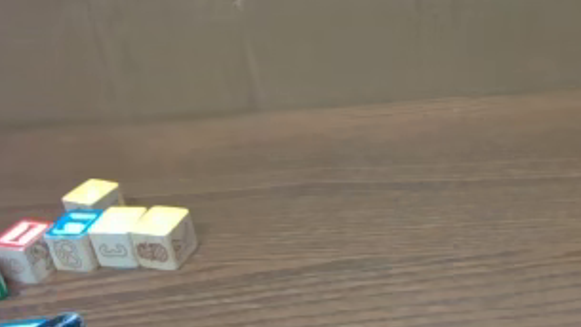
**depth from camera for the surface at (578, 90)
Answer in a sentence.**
I'd say 0.576 meters.

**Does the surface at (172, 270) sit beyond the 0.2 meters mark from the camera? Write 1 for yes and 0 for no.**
1

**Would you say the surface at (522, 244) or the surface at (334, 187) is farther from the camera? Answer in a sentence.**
The surface at (334, 187), it's more distant.

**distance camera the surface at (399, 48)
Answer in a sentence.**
It's about 0.591 meters away.

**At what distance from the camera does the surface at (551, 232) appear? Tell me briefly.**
Depth: 0.399 meters.

